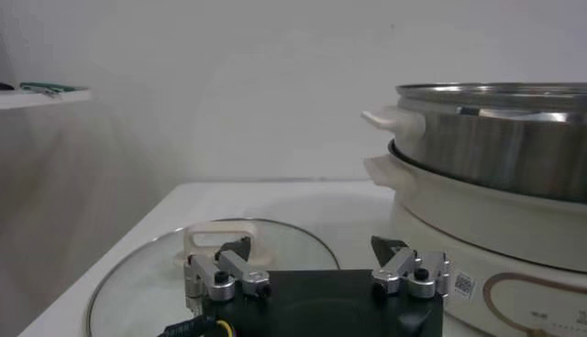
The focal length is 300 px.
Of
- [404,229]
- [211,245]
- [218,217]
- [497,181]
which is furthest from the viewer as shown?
[218,217]

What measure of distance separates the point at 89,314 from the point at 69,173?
524 mm

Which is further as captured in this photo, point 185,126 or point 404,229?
point 185,126

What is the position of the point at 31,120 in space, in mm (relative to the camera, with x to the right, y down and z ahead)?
(-584, -112, 657)

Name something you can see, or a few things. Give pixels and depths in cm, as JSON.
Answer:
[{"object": "steamer", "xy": [495, 173], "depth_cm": 22.7}, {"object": "small white sticker", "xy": [464, 285], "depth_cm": 26.3}]

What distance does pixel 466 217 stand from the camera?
25.0 cm

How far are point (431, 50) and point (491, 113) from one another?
0.447 metres

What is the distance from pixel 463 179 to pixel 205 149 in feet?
1.802

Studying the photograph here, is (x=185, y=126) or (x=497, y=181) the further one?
(x=185, y=126)

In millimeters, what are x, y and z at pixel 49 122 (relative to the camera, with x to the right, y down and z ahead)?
(-545, -109, 659)

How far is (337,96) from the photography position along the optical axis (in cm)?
63.2

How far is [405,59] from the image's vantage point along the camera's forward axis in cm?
60.7

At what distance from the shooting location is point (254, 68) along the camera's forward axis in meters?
0.618

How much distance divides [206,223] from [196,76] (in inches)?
15.47

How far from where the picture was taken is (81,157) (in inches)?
26.94

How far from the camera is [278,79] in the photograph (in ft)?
2.046

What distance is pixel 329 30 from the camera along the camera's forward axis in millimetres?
592

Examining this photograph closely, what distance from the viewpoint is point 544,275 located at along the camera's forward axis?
0.223 meters
